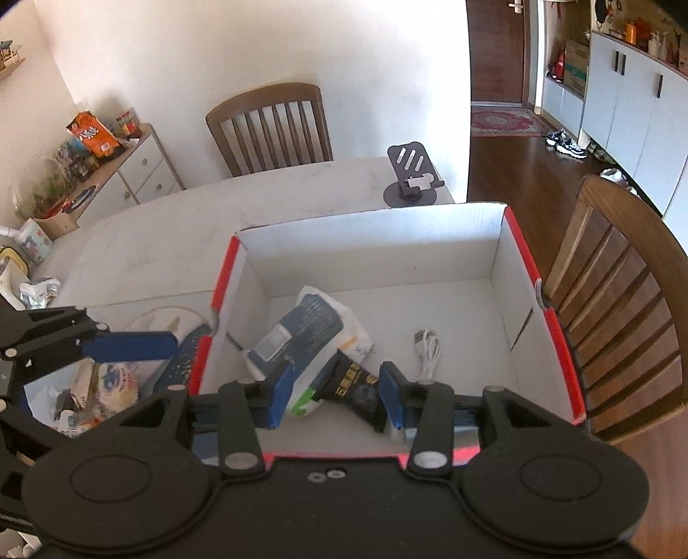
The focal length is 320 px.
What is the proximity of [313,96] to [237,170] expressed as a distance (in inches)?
18.18

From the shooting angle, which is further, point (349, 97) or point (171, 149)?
point (171, 149)

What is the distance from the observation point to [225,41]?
2.733 ft

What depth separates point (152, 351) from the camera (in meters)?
0.171

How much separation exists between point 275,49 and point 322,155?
18.34 inches

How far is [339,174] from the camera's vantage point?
0.549 m

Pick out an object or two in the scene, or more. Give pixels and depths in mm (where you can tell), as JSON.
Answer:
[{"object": "pouch", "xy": [310, 331], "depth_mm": 297}, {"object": "box", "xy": [494, 257], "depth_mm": 328}, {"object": "white cable", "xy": [427, 351]}, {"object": "black sachet", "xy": [356, 387], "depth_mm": 276}]

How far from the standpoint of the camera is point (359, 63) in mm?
928

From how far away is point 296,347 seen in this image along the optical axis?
289 millimetres

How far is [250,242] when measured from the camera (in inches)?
12.84

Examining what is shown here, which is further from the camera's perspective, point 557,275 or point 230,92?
point 230,92

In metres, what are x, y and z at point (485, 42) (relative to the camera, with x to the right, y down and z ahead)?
(1.256, -2.128, 1.861)

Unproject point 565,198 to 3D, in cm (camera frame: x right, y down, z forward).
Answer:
(135.8, -56.9, 148.5)

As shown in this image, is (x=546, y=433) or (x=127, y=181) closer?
(x=546, y=433)

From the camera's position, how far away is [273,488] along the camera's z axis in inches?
1.95

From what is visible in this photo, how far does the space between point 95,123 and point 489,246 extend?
1307 mm

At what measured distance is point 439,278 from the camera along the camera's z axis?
14.25 inches

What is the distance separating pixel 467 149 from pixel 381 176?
0.912m
